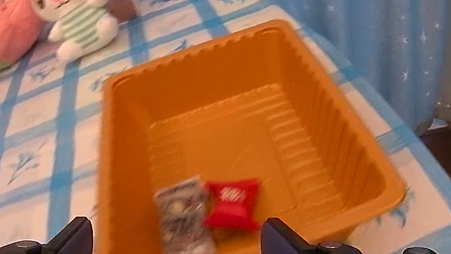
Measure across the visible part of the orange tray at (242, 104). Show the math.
Real size ≈ 21.6 cm
Opposite edges: (98, 194), (356, 114)
Size in the image = √((356 − 98)² + (194 − 114)²) = 270 px
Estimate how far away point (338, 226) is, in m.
0.233
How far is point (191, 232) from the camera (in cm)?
32.0
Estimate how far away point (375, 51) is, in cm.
98.3
